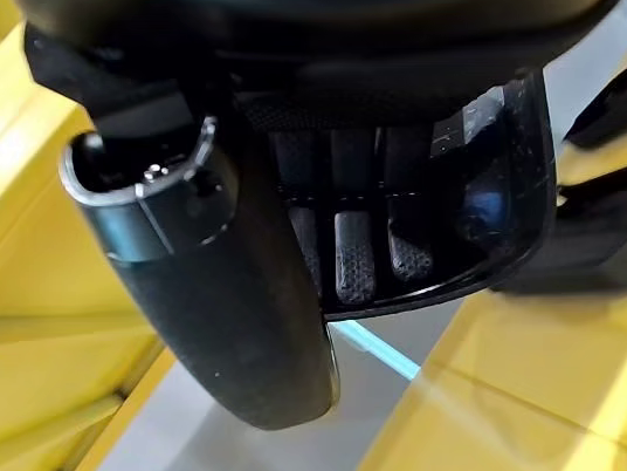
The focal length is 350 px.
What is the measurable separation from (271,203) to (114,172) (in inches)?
0.99

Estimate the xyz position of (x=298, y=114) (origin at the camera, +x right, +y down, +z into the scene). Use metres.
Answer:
(-0.003, -0.022, 0.065)

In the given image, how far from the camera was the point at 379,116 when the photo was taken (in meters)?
0.07

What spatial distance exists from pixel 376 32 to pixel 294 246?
3.8 cm

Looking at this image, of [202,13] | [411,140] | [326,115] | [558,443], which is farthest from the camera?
[558,443]

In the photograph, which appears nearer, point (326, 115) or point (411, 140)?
point (326, 115)

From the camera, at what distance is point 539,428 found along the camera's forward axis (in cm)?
32.4

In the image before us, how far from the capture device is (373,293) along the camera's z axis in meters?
0.09

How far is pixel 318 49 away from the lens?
50 millimetres

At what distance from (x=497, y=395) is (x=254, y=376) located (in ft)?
1.40

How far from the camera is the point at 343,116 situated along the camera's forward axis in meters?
0.07

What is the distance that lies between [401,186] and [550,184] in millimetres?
37

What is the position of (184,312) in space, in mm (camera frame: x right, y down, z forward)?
(-23, 14, 62)

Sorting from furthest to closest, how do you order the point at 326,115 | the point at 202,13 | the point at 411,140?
the point at 411,140
the point at 326,115
the point at 202,13

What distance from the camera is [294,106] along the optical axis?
0.06m

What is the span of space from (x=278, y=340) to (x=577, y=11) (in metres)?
0.07

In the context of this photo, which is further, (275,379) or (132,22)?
(275,379)

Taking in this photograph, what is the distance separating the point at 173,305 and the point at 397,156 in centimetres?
7.2

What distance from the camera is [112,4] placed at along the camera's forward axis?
4.4 cm

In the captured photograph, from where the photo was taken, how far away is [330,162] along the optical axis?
4.15 inches

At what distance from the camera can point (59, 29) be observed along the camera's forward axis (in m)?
0.05

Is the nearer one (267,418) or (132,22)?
(132,22)

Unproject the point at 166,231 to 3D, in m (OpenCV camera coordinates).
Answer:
(-0.022, -0.001, 0.053)
